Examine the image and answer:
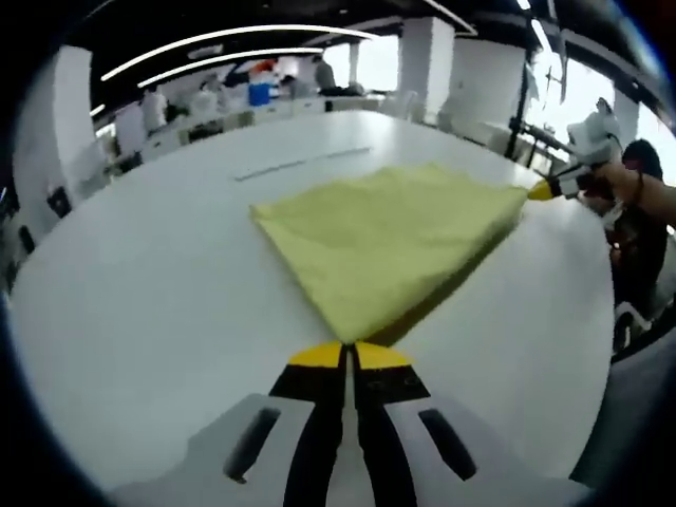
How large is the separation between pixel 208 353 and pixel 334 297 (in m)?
0.103

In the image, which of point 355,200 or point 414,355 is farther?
point 355,200

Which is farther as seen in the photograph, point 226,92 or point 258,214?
point 226,92

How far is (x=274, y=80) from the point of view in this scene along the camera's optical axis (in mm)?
4466

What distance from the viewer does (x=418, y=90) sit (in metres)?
3.260

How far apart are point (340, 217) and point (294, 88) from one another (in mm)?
4481

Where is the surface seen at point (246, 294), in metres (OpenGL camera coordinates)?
(-0.082, -0.038, -0.169)

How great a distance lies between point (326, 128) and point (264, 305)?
0.638 meters

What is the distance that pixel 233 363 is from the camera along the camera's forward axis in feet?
0.404

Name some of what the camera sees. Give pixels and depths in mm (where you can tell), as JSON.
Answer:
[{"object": "garment", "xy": [391, 238], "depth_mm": 213}, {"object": "white tabletop", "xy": [137, 317]}]

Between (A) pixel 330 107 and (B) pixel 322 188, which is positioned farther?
(A) pixel 330 107

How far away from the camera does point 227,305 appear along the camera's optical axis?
15.9cm

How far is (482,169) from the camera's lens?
418 millimetres

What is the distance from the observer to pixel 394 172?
341 millimetres

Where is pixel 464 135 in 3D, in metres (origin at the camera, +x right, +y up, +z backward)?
(2.445, 2.330, -3.765)

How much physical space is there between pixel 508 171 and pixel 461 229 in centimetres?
40.8

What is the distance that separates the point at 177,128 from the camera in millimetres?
1407

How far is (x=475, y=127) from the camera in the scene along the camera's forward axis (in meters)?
3.473
